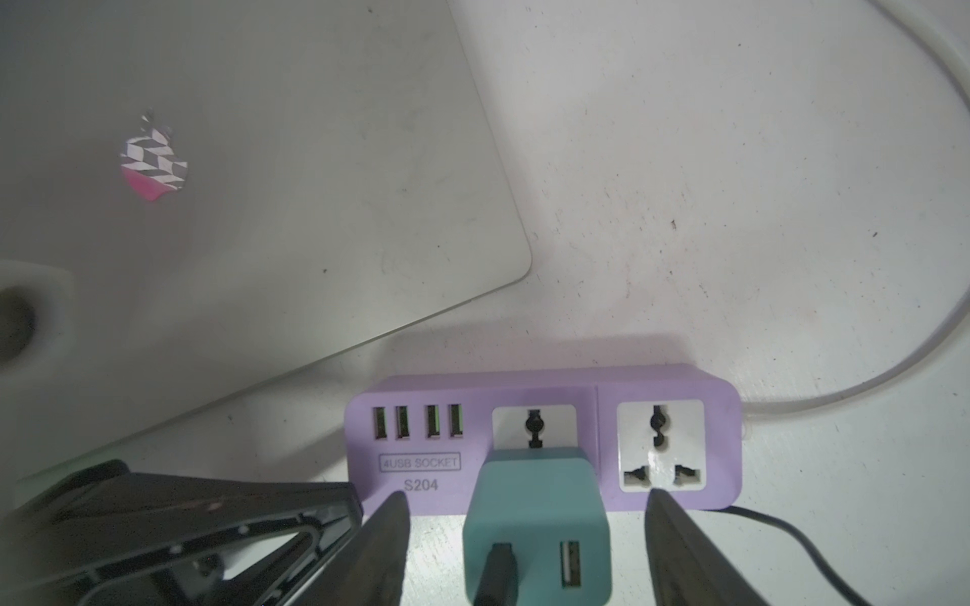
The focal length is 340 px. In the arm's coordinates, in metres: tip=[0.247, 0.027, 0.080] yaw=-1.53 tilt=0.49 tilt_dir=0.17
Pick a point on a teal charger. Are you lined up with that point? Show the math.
Teal charger: pixel (535, 511)
Where the gripper would land: (499, 504)
Offset right in the image ≈ 0.009 m
Offset up in the image ≈ -0.001 m
Image right, in the arm's axes = (cos(yaw), sin(yaw)) = (cos(-1.53), sin(-1.53)) = (0.041, -0.999)
Image up, in the arm's axes = (-sin(yaw), cos(yaw)) = (0.999, 0.041)
Move = offset right · image right + offset up · image up = 0.009 · (0.041, -0.999) + (-0.001) · (0.999, 0.041) = (-0.001, -0.009) m
Target = tip + move = (0.247, 0.027) + (-0.001, -0.009) = (0.246, 0.018) m
Length of the move = √((-0.001)² + (-0.009)²) = 0.009 m
Lined up (within 0.02 m)? 0.009 < 0.02, so yes
